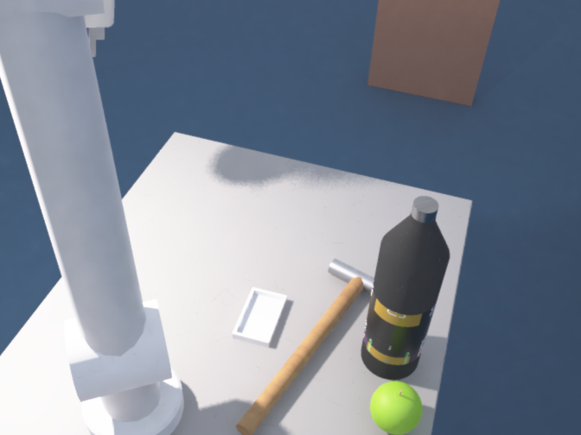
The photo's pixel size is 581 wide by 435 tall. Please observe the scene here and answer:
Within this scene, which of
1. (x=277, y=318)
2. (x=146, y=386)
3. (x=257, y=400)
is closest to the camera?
(x=146, y=386)

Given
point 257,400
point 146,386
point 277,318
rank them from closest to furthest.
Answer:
point 146,386, point 257,400, point 277,318

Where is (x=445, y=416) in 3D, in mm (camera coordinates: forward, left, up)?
(1665, -405, -519)

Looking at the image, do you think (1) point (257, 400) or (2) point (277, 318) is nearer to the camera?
(1) point (257, 400)

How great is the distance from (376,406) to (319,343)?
0.470 feet

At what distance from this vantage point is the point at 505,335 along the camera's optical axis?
1856 mm

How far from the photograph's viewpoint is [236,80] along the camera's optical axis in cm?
279.1

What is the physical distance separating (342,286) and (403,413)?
0.899 feet

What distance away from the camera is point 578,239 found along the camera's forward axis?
2.150 metres

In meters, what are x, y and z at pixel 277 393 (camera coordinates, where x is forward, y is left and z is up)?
(0.891, 0.018, -0.244)

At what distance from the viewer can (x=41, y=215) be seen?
2.156m

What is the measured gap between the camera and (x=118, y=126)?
8.285 feet

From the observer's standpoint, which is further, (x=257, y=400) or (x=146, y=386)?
(x=257, y=400)

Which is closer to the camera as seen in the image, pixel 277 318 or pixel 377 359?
pixel 377 359

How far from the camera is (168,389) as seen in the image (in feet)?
2.876

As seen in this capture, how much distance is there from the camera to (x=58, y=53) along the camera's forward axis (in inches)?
20.46

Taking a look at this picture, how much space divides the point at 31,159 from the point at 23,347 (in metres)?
0.479

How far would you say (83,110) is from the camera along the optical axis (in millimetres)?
560

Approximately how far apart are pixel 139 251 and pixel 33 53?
0.626 metres

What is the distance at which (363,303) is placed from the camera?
103.8 centimetres

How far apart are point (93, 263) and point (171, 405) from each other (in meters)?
0.293

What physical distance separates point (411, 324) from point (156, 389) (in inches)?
13.56

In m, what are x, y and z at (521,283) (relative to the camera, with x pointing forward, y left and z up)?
(2.001, -0.726, -0.208)
